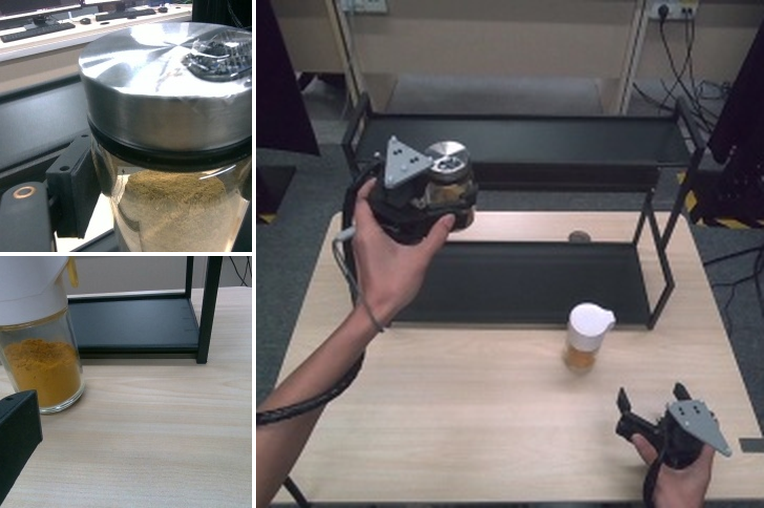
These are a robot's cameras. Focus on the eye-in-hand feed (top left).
What is the distance between the camera and the steel-lidded spice jar @ <176, 137>? No need to be exact. Answer in a sentence.
Answer: The image puts the steel-lidded spice jar @ <176, 137> at a depth of 2 inches.
Compute the depth of the spot at <83, 45> in camera coordinates. No need to be exact. Answer in a sentence.
Answer: From the look of it, the spot at <83, 45> is 58 inches from the camera.
What is the distance between the camera and the spot at <89, 37>? No need to be exact. Answer in a sentence.
Answer: The spot at <89, 37> has a depth from the camera of 58 inches.
Compute the depth of the spot at <179, 175> in camera coordinates. No need to be exact. Answer in a sentence.
Answer: The spot at <179, 175> lies at roughly 2 inches from the camera.
Work out whether the spot at <174, 19> or the spot at <77, 205> is the more distant one. Answer in a sentence.
Answer: Of the spot at <174, 19> and the spot at <77, 205>, the more distant from the viewpoint is the spot at <174, 19>.
How far is the spot at <234, 165> from me, looking through this camera? No need to be exact. Tell me briefly.
Answer: The spot at <234, 165> is at a depth of 2 inches.
Find the real distance, not the image one, between the spot at <179, 175> and the spot at <89, 37>. No need to be exact. Answer in a sentence.
Answer: The spot at <179, 175> and the spot at <89, 37> are 60 inches apart.
